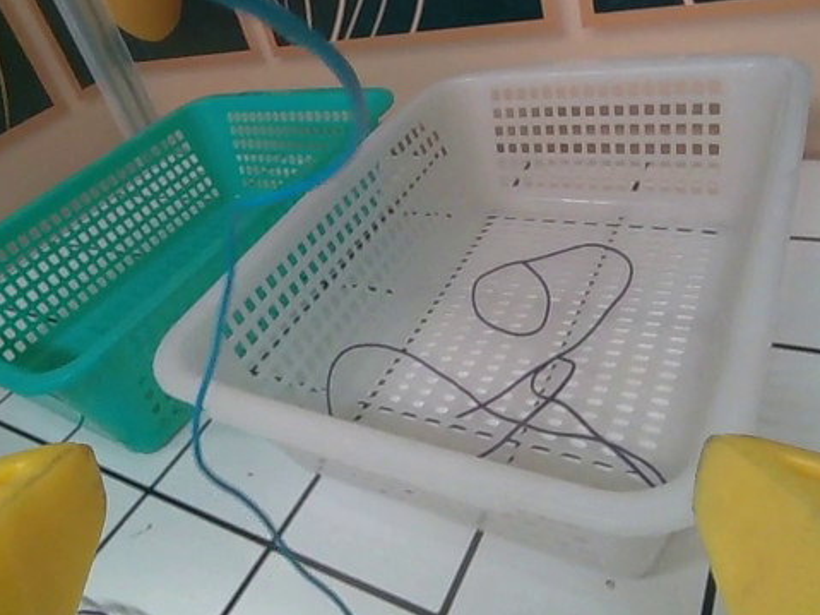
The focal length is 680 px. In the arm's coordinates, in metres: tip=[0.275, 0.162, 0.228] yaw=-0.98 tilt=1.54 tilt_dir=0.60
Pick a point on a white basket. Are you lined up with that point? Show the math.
White basket: pixel (420, 453)
Where the gripper would land if it went straight down: below the image
Gap right in the image: about -0.020 m
Gap up in the image: about 0.106 m
Image right, in the arm's axes = (cos(yaw), sin(yaw)) = (cos(-0.98), sin(-0.98)) = (0.557, -0.830)
Image up, in the arm's axes = (-sin(yaw), cos(yaw)) = (0.830, 0.557)
Move = gap right * image right + gap up * image up = -0.020 * (0.557, -0.830) + 0.106 * (0.830, 0.557) = (0.077, 0.076) m
Target = tip + move = (0.275, 0.162) + (0.077, 0.076) = (0.352, 0.238) m
Length of the move = sqrt(0.077^2 + 0.076^2) = 0.108 m
Lined up (within 0.02 m)? 0.108 >= 0.02, so no
